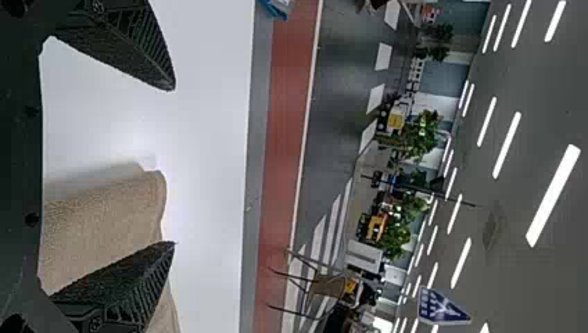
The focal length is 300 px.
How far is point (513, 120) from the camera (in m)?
5.590
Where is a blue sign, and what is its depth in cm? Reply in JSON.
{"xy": [440, 312], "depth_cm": 299.8}
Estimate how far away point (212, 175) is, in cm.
50.2
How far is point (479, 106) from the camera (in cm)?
937.7
